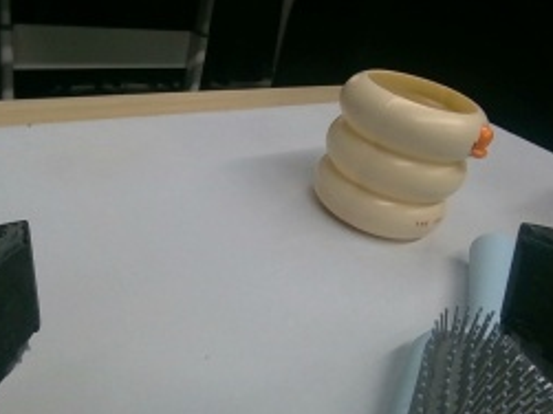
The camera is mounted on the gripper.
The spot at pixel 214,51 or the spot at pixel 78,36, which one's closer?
The spot at pixel 78,36

